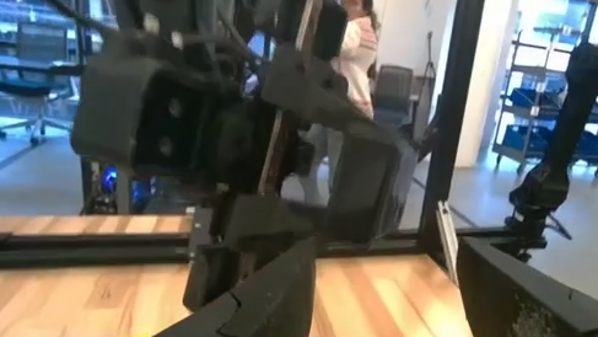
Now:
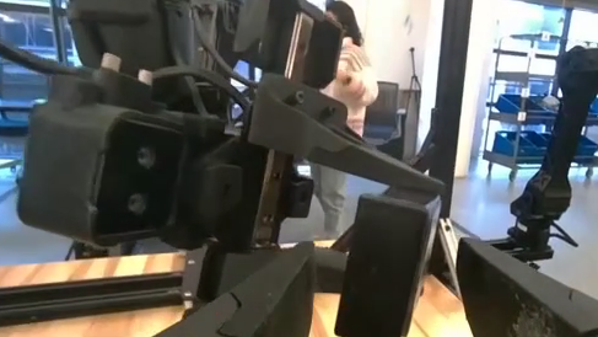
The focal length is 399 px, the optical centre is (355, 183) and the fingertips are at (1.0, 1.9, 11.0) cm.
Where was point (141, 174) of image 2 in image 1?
[170, 122]
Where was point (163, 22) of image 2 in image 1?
out of view
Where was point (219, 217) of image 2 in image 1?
[232, 165]
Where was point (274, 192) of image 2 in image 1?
[279, 150]
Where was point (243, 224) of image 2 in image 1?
[253, 172]
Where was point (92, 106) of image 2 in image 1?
[136, 58]
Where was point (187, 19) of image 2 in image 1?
out of view
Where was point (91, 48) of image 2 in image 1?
[128, 14]
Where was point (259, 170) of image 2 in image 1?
[268, 128]
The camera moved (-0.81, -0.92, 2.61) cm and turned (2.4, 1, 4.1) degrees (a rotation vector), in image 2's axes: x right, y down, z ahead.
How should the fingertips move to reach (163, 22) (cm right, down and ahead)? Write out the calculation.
Same point in image 1: out of view, so can't triangulate
Estimated depth ~ 20.5 cm
Right of the camera = (x - centre x) * depth / focal length = (163 - 355) * 20.5 / 399 = -9.9 cm
Down from the camera = (y - centre y) * depth / focal length = (22 - 183) * 20.5 / 399 = -8.3 cm
From the fingertips = (right, down, depth) - fingertips = (-9.9, -8.3, 20.5) - (1.0, 1.9, 11.0) = (-10.9, -10.2, 9.5) cm
Between the fingers? no
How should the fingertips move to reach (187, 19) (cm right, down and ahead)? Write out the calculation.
Same point in image 1: out of view, so can't triangulate
Estimated depth ~ 21.6 cm
Right of the camera ~ -9.2 cm
Down from the camera ~ -9.0 cm
From the fingertips = (right, down, depth) - fingertips = (-9.2, -9.0, 21.6) - (1.0, 1.9, 11.0) = (-10.2, -10.9, 10.6) cm
Between the fingers? no
